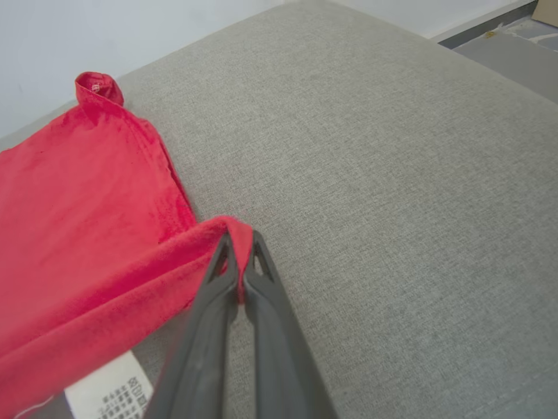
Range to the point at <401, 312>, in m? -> 0.150
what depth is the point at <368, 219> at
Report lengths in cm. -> 17.9
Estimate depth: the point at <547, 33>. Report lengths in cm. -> 86.0
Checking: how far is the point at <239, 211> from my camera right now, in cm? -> 19.1
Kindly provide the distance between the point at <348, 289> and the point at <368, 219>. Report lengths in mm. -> 46
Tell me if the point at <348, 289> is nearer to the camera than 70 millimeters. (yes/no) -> No.
